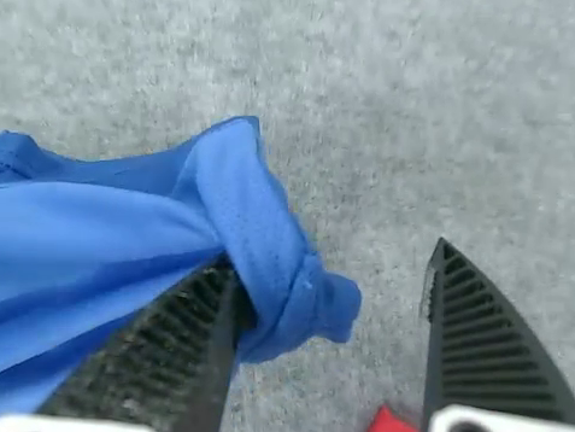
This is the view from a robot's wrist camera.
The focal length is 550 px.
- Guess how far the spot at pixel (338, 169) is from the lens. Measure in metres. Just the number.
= 0.330
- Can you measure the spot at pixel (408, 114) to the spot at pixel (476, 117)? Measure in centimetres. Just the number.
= 4.5
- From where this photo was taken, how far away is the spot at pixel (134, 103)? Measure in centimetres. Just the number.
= 32.9
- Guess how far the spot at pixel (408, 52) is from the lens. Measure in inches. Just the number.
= 13.8
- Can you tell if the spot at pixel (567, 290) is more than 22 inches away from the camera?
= No
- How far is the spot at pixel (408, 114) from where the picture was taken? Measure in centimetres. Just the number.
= 34.2
